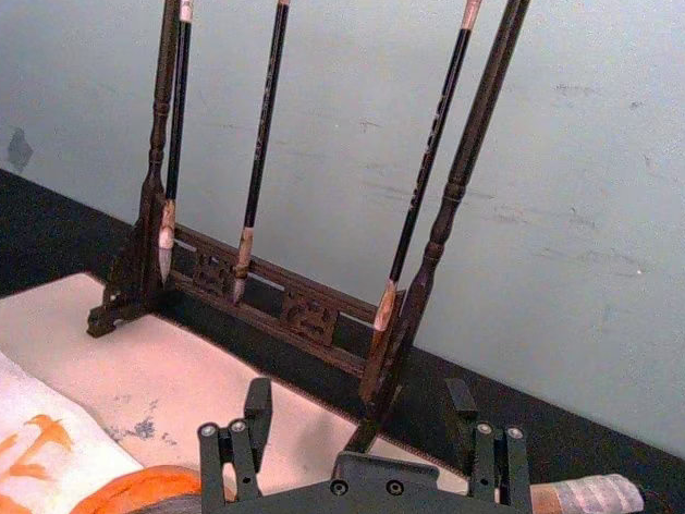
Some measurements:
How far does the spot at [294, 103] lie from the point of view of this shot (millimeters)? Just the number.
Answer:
475
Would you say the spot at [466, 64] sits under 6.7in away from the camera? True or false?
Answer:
False
